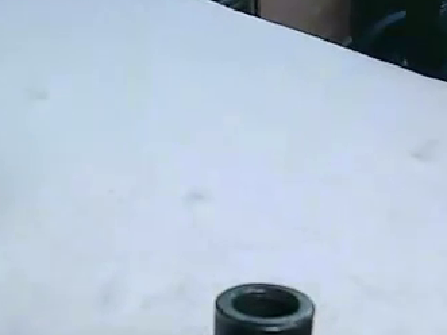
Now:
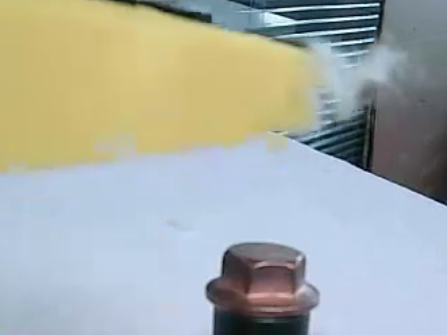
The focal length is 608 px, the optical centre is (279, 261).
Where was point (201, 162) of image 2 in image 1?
[55, 22]
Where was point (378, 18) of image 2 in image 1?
out of view
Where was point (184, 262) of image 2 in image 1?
[47, 136]
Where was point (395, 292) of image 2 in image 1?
[275, 138]
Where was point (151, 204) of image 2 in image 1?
[3, 76]
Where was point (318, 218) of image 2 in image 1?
[190, 70]
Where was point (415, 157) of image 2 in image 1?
out of view
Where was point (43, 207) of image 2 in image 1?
out of view
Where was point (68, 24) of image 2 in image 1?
out of view
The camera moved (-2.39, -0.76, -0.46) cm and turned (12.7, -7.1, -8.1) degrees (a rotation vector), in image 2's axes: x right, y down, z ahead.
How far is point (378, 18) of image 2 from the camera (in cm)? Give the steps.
Match in image 1: out of view, so can't triangulate
Depth: about 105.3 cm
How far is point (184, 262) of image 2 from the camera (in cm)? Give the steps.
Match in image 1: (47, 136)
Lens distortion: small
Corrected for the turn = (47, 136) rotated by (-12.7, 7.1, 8.1) degrees = (144, 250)
Shift in x = 144 - 184 = -40 px
Pixels from centre = 144 - 279 = -135 px
Depth = (focal length * move right - pixels from centre * move ahead) / shift = (608 * (-2.39) - (-135) * (-0.46)) / (-40) = (-1453.12 - 62.1) / (-40) = -1515.22 / (-40) = 37.9 cm
